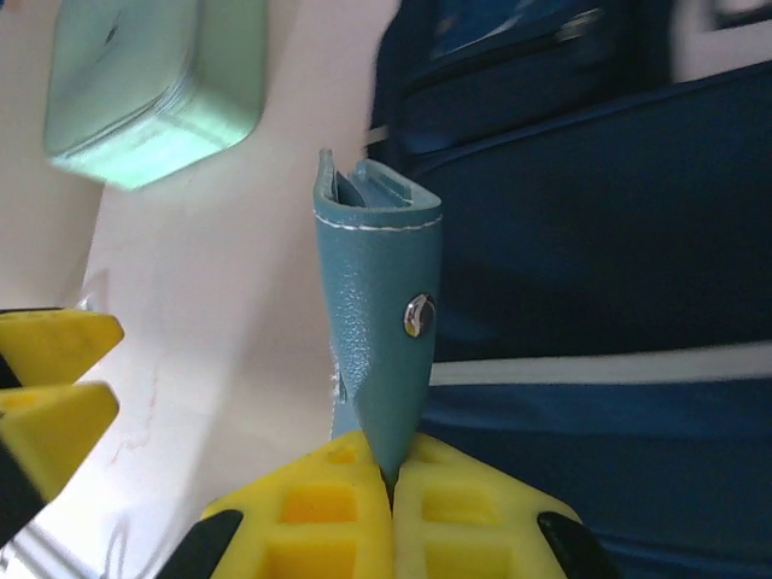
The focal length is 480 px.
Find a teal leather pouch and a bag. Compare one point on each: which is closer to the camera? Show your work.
Teal leather pouch: pixel (379, 222), depth ≈ 6.0 cm
Bag: pixel (601, 370), depth ≈ 16.7 cm
Depths: 6.0 < 16.7
Answer: teal leather pouch
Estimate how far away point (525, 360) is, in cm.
18.4
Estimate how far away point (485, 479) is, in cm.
7.2
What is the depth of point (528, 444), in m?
0.181
